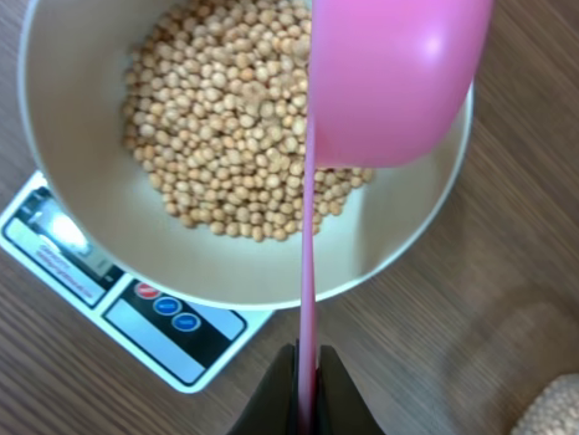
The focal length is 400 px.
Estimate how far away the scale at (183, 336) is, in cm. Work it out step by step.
Real span ~ 15.4 cm
Edge pixels: (0, 216), (232, 355)
Span in the image = sqrt((232 - 0)**2 + (355 - 216)**2) = 270 px
Distance from the camera = focal length * real span / span in the image = 400 * 15.4 / 270 = 22.8 cm
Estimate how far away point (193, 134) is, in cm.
19.2
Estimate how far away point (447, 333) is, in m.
0.27
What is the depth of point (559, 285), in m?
0.28
